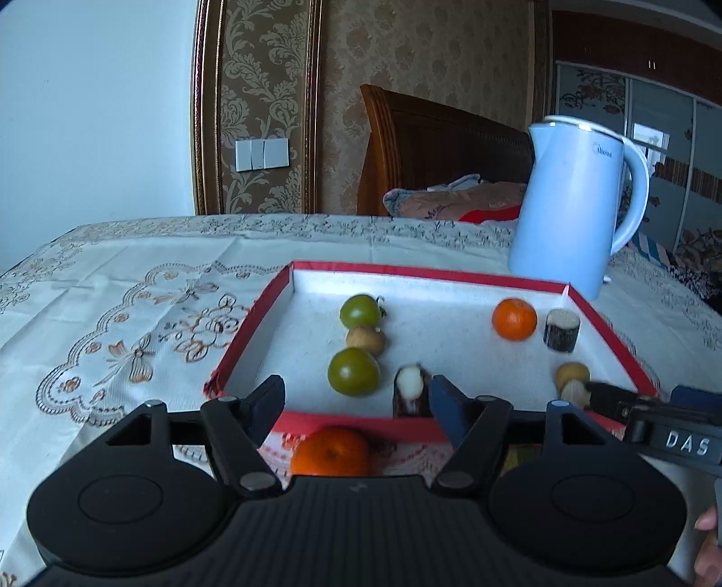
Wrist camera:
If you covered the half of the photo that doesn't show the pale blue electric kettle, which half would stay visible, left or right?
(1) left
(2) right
(2) right
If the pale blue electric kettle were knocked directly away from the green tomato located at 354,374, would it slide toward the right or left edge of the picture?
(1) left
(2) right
(2) right
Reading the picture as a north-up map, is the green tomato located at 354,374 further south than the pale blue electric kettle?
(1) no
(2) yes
(2) yes
